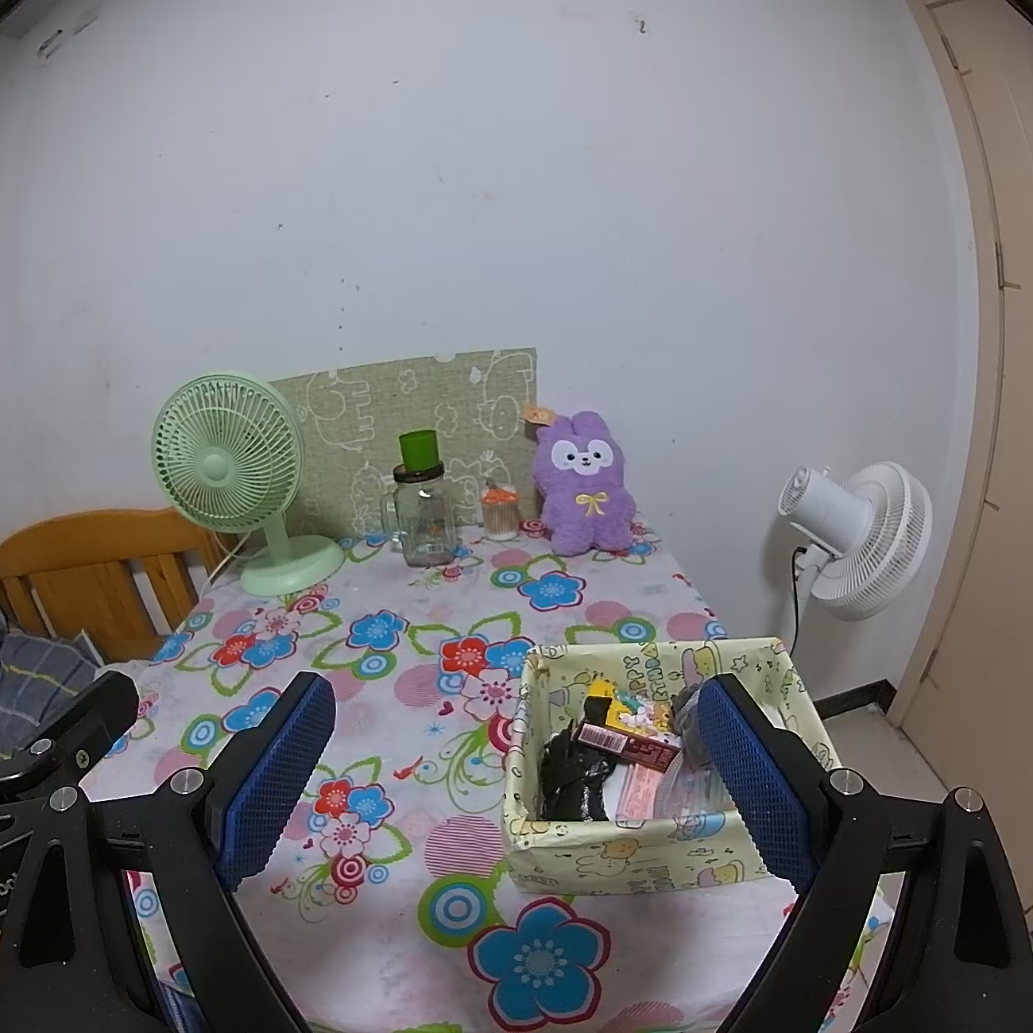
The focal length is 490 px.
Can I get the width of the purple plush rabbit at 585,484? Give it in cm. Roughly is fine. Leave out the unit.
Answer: 13
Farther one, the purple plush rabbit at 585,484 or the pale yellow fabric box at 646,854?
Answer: purple plush rabbit
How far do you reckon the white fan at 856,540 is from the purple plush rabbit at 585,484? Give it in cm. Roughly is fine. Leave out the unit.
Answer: 47
